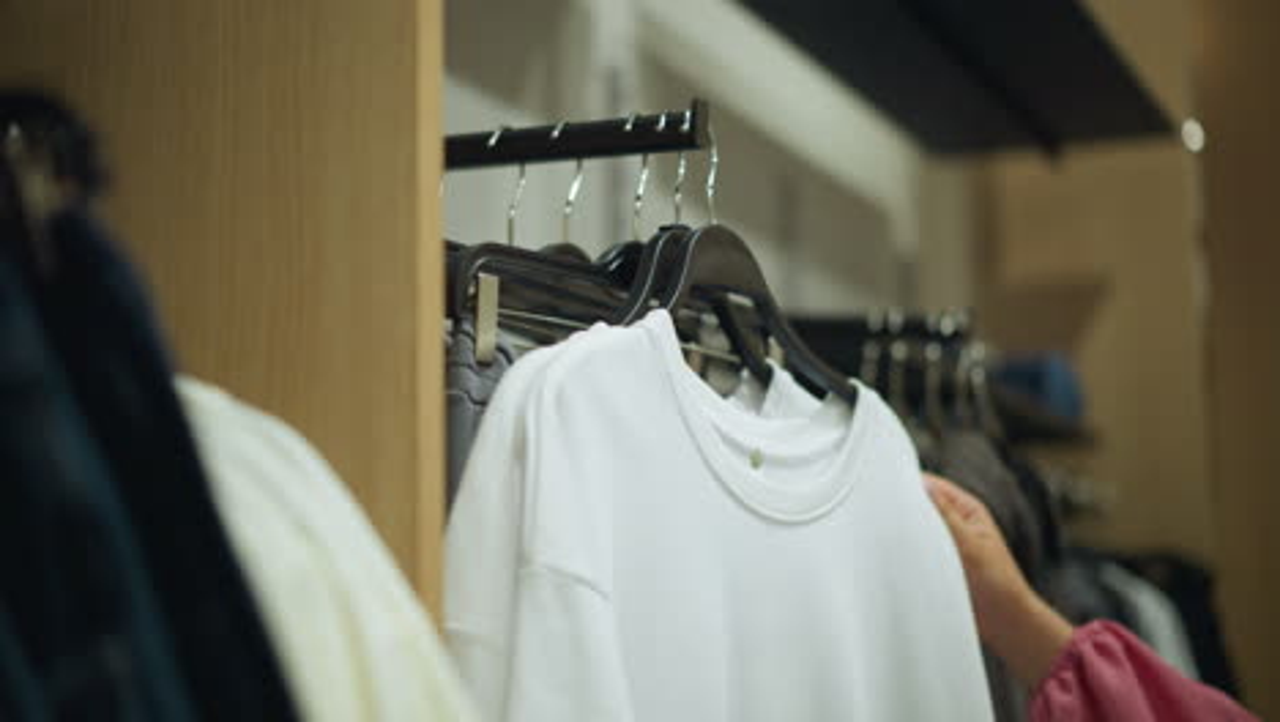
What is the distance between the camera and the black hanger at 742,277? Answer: About 235 centimeters from the camera.
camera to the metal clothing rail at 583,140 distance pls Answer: Approximately 228 centimeters.
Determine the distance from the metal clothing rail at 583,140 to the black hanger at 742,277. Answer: Roughly 23 centimeters.
